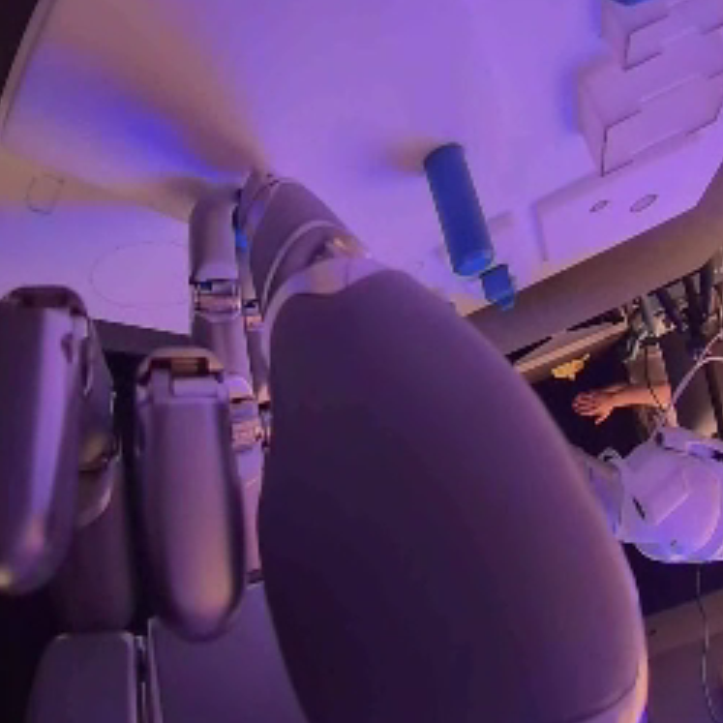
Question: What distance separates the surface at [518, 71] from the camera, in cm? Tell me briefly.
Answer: About 12.0cm from the camera.

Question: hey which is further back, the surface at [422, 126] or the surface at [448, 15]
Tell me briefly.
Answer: My answer is the surface at [422, 126].

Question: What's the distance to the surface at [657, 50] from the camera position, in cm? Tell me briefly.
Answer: About 9.9cm from the camera.

